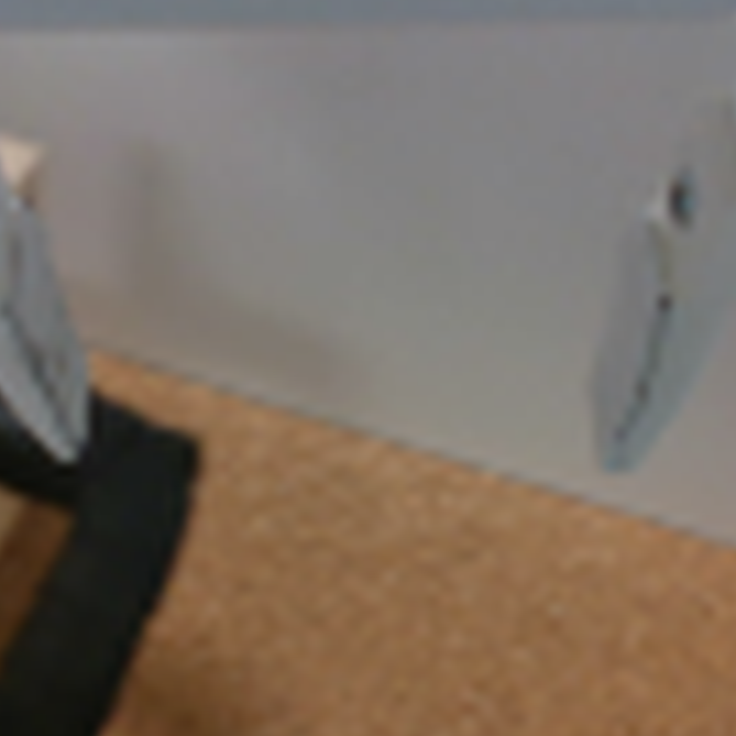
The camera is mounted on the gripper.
Taking the black handle at column 71, row 609 as the reference, how far behind it is point column 675, row 49 in depth (millimetres)? A rough figure will do.
Answer:
109
depth of point column 653, row 60
(in millimetres) A rough figure will do.
Answer:
381
Now find how far point column 554, row 291 is from the black handle at column 71, row 609. (in millimetres) A rough figure will do.
Answer:
245
